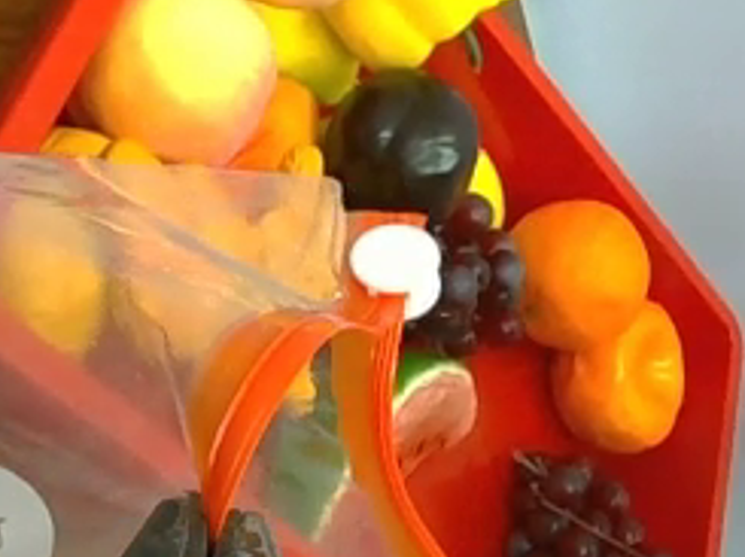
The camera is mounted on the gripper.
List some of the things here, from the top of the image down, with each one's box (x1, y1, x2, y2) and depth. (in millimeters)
orange fruit: [228, 76, 319, 170], 464 mm
purple grape bunch: [407, 192, 526, 356], 518 mm
orange fruit: [511, 201, 651, 350], 574 mm
orange fruit: [550, 301, 684, 454], 618 mm

